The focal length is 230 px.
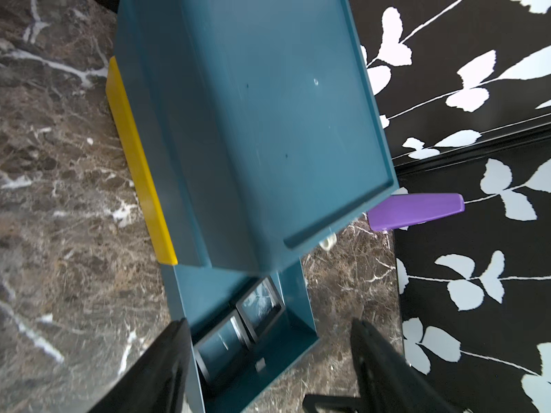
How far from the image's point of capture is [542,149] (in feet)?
1.839

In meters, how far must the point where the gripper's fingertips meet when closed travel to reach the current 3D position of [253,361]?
0.291

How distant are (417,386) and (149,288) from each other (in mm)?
292

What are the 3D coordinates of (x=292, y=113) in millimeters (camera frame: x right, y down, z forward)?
(11, -57, 150)

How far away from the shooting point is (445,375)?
64.4 centimetres

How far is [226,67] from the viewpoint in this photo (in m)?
0.124

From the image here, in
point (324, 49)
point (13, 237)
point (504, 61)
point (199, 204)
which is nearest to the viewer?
point (199, 204)

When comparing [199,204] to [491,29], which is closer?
[199,204]

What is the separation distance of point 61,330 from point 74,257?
65 millimetres

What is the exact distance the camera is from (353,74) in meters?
0.212

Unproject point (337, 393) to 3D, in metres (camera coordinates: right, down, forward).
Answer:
(0.119, 0.339, 0.458)

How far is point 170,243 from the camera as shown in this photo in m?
0.228

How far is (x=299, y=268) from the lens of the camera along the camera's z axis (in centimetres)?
36.9

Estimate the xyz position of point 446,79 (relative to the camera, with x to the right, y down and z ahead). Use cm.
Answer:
(31.9, -22.3, 42.7)

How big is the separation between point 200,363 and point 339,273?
324mm

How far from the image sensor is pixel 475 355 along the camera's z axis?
1.985 ft

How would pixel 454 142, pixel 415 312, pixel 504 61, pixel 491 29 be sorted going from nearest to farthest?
pixel 491 29 < pixel 504 61 < pixel 454 142 < pixel 415 312

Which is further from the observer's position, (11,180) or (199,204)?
(11,180)

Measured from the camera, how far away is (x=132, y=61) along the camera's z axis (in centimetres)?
18.3

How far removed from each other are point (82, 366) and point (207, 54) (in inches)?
11.64

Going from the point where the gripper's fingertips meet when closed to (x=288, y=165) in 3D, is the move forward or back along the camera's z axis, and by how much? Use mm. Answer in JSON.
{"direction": "forward", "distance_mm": 45}

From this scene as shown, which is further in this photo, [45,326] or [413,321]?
[413,321]

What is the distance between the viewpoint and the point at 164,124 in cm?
17.0

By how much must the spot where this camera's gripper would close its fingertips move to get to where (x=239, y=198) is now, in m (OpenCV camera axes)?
(-0.019, -0.052, 0.026)

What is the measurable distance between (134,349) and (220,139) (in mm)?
262

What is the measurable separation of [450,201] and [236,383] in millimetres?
538

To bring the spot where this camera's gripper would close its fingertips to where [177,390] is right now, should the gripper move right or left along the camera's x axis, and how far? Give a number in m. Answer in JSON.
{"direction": "left", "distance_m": 0.031}
